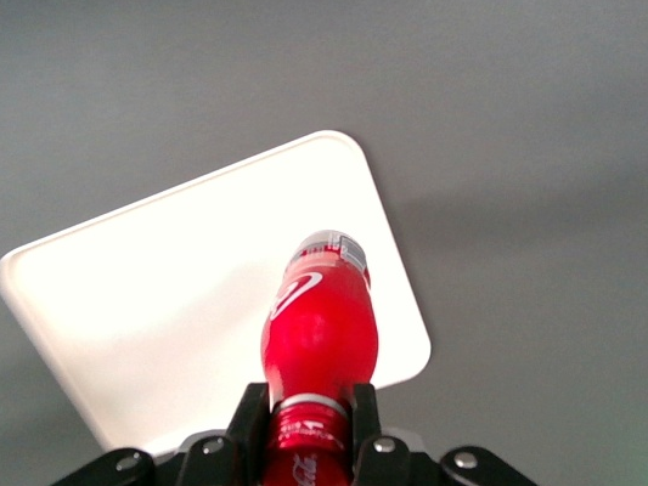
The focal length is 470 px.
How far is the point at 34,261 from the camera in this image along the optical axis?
442 mm

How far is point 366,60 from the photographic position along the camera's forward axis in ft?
1.283

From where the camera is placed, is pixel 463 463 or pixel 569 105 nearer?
pixel 463 463

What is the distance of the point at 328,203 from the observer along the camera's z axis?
423 millimetres

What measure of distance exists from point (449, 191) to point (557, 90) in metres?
0.124

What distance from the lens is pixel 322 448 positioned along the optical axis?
0.121 metres

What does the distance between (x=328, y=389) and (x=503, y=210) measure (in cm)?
33.8

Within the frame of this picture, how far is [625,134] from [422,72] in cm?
19.0

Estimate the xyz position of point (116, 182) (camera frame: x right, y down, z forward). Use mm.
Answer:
(-186, -54, 423)

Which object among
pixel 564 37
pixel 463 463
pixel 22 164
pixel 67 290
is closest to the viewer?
pixel 463 463

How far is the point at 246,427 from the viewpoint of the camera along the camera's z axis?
0.399 feet

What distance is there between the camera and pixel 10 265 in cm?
44.2

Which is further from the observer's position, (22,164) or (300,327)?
(22,164)

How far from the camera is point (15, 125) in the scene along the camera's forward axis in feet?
1.345

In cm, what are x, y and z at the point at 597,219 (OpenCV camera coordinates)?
(25.6, -2.2, 43.1)

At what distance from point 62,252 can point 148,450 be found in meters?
0.230

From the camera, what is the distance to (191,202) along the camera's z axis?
424mm

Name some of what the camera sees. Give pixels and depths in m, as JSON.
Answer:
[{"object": "bottle", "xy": [317, 328], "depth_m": 0.161}, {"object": "tray", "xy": [169, 295], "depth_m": 0.451}]
